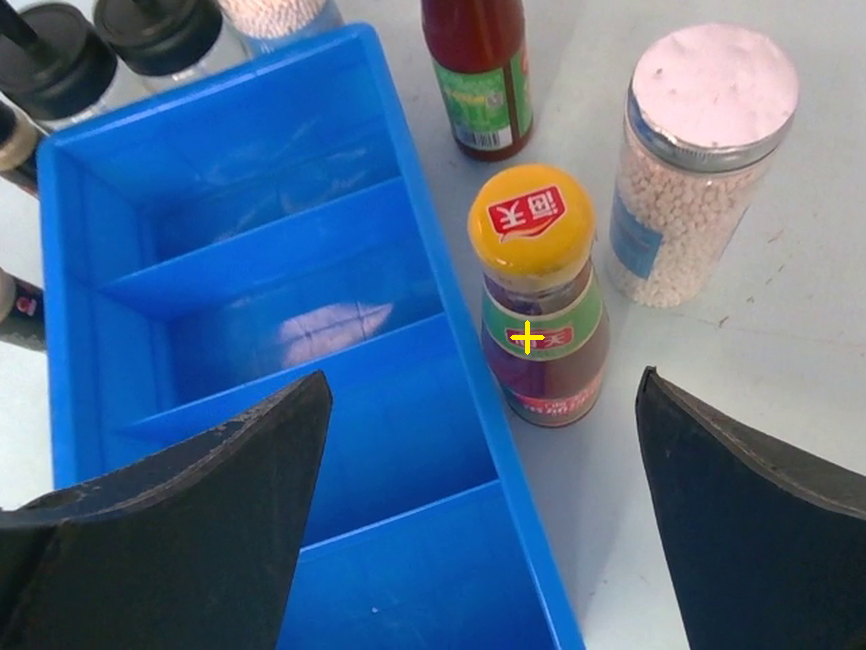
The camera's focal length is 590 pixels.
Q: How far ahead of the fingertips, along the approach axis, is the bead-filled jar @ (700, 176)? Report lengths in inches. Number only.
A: 3.6
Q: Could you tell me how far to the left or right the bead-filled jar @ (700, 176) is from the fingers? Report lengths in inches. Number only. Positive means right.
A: 3.1
